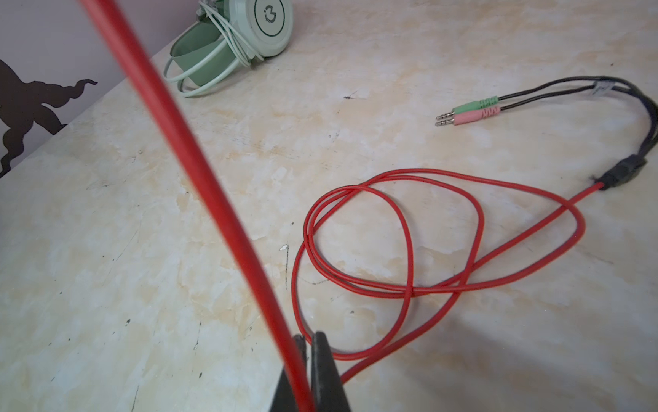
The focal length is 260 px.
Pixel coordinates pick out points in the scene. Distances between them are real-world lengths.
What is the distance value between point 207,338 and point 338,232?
0.400 ft

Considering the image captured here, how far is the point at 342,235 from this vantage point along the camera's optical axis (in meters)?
0.203

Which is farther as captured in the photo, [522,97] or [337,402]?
[522,97]

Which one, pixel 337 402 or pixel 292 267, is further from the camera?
pixel 292 267

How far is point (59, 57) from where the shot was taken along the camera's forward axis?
0.470 meters

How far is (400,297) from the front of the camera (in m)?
0.169

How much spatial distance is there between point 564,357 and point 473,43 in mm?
283

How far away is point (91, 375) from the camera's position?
18.7 cm

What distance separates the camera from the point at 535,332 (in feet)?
0.484

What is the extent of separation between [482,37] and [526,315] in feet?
0.906

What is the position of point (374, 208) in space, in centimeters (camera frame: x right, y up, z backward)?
(3.6, -0.1, -20.9)

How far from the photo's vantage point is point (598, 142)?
197 mm

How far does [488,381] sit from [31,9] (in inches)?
32.04

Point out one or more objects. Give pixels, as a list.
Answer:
- red cord [194,182]

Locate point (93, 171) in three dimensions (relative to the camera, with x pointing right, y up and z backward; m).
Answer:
(-0.342, 0.046, -0.344)

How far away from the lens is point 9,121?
0.441 metres

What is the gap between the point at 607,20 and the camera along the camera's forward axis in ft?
0.854

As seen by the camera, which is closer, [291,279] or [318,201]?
[291,279]
